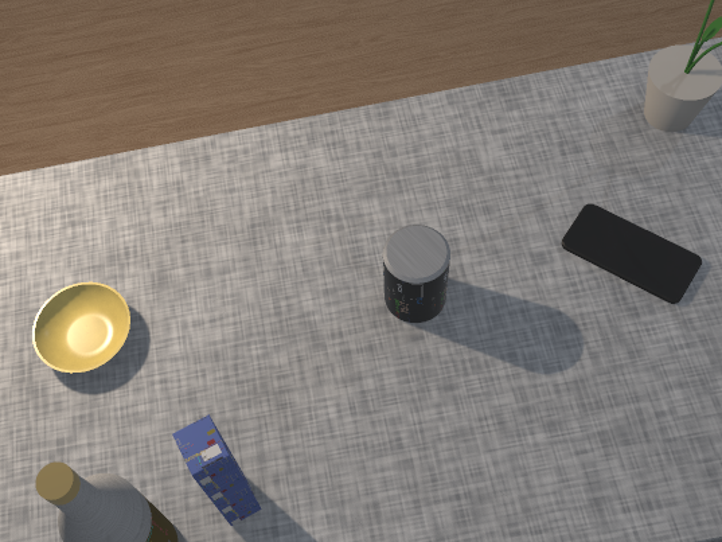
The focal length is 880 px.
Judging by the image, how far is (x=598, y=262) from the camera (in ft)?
3.500

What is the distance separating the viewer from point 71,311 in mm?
1066

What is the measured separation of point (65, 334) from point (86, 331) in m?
0.027

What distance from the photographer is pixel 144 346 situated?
3.433 ft

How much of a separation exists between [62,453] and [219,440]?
0.306m

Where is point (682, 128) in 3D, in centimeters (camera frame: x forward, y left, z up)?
(115.8, -41.1, 18.3)

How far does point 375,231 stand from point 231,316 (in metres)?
0.210

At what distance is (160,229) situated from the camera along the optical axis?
1.125 m

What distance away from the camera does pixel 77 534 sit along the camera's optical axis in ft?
2.382

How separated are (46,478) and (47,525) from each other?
32.4cm

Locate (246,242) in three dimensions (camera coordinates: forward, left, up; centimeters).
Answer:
(111.0, 14.6, 3.6)

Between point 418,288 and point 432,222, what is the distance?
171 millimetres

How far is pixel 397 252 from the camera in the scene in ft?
3.175

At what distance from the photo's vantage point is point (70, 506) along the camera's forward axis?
2.233 feet

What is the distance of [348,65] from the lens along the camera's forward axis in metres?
2.284

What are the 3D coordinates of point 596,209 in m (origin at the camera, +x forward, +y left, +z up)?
(1.102, -0.289, 0.076)

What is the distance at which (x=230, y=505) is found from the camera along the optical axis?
2.889 ft

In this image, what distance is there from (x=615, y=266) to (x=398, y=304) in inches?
10.50
